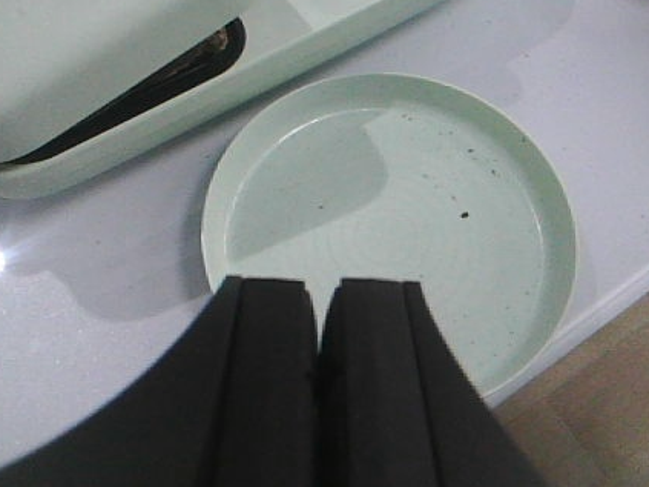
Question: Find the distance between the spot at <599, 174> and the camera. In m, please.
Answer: approx. 0.412 meters

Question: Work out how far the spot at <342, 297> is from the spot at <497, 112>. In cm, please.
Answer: approx. 31.5 centimeters

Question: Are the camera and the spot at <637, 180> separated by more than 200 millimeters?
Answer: yes

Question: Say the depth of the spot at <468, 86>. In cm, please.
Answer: approx. 43.5 centimeters

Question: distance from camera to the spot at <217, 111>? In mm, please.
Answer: approx. 383 millimeters

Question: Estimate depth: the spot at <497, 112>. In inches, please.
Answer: approx. 15.8 inches

